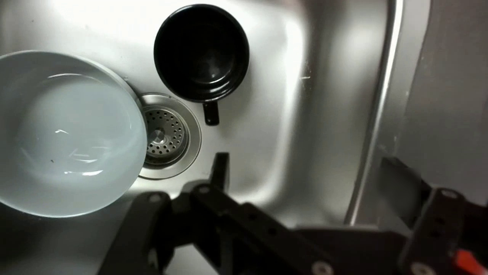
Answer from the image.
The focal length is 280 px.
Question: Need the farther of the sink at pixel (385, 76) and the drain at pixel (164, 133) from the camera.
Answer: the drain

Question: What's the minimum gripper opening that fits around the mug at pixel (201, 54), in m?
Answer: Around 0.087 meters, I'd say.

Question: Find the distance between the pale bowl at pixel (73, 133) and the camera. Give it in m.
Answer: 0.355 meters from the camera.

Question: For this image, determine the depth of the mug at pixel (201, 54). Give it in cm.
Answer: Estimated at 28.5 centimeters.

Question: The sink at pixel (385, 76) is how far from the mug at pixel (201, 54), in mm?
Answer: They're about 177 millimeters apart.

